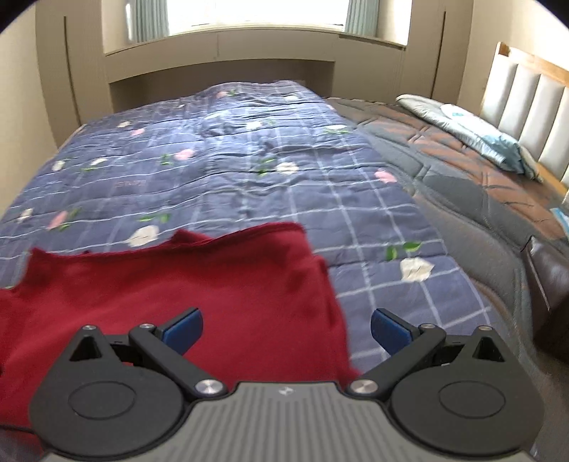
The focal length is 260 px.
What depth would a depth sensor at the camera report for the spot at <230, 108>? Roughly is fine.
The spot at <230, 108> has a depth from the camera of 73 cm.

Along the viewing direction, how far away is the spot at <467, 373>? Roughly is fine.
By my estimate, the spot at <467, 373> is 5 cm from the camera.

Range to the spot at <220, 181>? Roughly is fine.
Along the camera's viewing axis, the spot at <220, 181> is 41 cm out.

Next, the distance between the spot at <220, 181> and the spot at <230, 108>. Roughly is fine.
The spot at <220, 181> and the spot at <230, 108> sit about 46 cm from each other.

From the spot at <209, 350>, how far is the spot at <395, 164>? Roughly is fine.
A straight line from the spot at <209, 350> to the spot at <395, 164> would be 57 cm long.

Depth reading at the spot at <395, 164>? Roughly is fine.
The spot at <395, 164> sits 57 cm from the camera.

